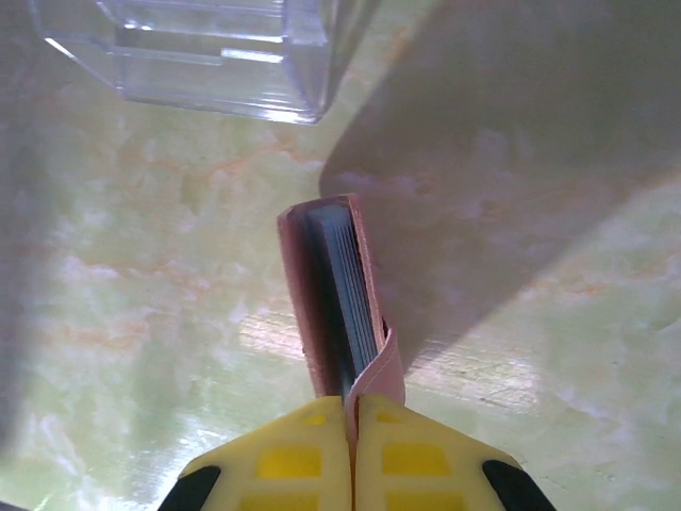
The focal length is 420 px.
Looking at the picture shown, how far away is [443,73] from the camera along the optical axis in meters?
0.17

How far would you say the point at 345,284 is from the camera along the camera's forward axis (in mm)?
176

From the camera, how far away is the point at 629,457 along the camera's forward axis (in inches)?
7.37

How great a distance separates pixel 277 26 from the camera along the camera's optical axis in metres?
0.18

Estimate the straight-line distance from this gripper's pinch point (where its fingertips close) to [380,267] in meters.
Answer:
0.11

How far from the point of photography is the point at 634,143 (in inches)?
6.28

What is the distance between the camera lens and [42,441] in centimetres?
27.5

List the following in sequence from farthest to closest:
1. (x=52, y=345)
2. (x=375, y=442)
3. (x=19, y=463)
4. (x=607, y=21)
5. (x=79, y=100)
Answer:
(x=19, y=463) > (x=52, y=345) > (x=79, y=100) > (x=607, y=21) > (x=375, y=442)

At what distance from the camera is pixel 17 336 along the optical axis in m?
0.26

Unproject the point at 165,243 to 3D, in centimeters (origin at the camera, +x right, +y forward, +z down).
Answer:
(-9.4, 21.8, -0.7)

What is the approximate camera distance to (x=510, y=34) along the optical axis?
6.34 inches

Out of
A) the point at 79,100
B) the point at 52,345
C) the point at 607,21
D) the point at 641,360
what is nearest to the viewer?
the point at 607,21

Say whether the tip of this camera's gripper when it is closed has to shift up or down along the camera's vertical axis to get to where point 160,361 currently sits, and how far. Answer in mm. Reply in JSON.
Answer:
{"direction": "down", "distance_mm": 24}

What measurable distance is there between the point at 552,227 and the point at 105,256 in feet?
0.75

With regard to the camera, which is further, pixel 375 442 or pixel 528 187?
pixel 528 187

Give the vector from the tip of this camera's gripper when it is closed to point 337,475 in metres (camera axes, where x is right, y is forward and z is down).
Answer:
(-0.003, -0.032, -0.004)

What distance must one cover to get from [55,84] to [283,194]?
0.14 m

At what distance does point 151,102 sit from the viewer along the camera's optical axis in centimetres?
20.2

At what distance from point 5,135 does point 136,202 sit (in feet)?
0.29

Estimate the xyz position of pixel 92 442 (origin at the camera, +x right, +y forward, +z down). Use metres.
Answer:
(-0.162, 0.264, 0.120)

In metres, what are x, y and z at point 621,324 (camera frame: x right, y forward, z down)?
(0.119, 0.175, 0.029)

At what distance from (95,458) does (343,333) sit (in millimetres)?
208

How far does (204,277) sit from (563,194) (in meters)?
0.17

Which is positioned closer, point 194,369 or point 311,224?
point 311,224

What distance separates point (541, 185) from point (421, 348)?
0.295ft

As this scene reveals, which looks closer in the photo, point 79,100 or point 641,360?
point 641,360

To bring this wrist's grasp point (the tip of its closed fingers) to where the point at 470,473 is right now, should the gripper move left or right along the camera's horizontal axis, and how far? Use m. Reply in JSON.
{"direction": "right", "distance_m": 0.017}
